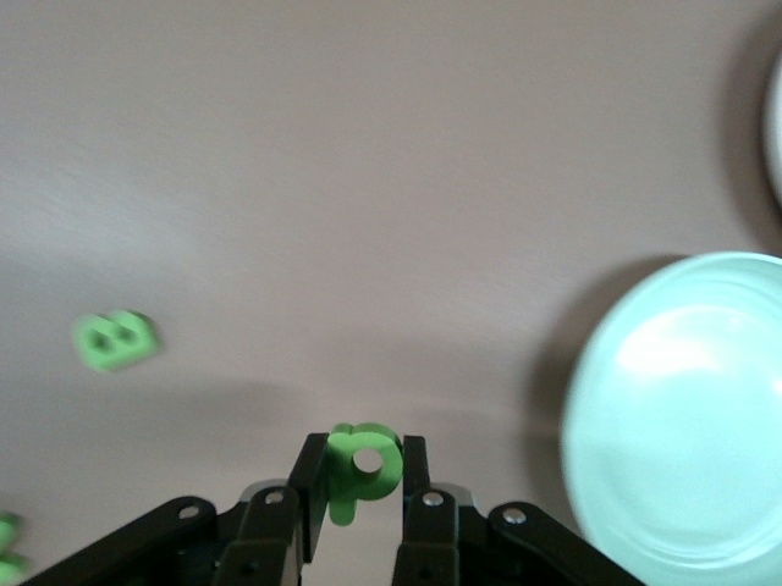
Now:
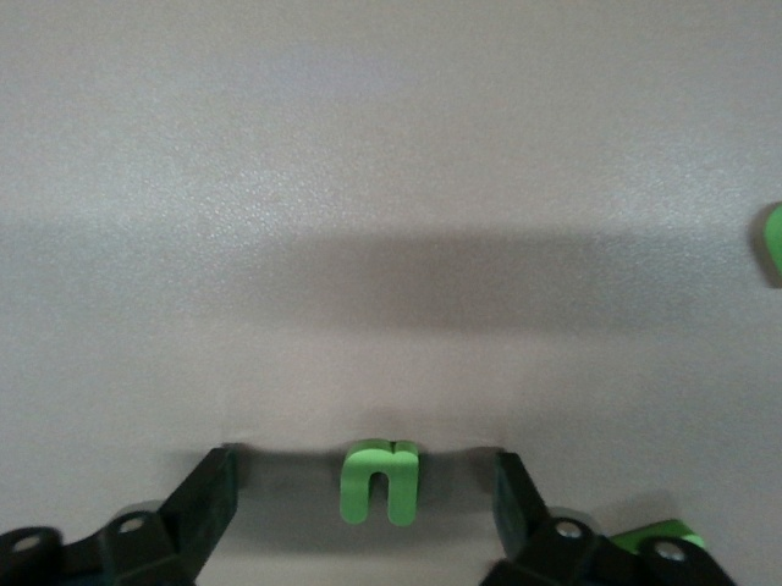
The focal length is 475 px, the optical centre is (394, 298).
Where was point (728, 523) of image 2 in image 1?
[51, 519]
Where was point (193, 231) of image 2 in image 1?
out of view
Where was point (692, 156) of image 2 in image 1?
[48, 281]
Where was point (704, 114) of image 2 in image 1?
[58, 258]
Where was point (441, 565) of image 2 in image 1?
out of view
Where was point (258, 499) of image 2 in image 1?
out of view
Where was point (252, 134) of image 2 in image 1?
out of view
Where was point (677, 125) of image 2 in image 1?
[40, 262]
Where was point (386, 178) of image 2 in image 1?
out of view
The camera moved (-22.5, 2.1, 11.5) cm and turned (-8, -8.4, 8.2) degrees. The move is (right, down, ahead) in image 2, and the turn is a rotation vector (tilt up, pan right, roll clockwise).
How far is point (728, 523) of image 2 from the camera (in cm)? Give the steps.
Match in image 1: (51, 519)
Lens distortion: small
Without the rotation = (51, 519) rotated by (8, 8.4, -8.2) degrees = (187, 464)
Parallax in x = 187 − 728 = -541 px
Pixels from centre = 187 − 394 = -207 px
Depth = (focal length × move right − pixels from centre × move ahead) / parallax = (475 × (-22.5) − (-207) × 11.5) / (-541) = (-10687.5 − (-2380.5)) / (-541) = -8307 / (-541) = 15.4 cm
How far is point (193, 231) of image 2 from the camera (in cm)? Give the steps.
Match in image 1: out of view, so can't triangulate
Estimated depth ≈ 14.2 cm
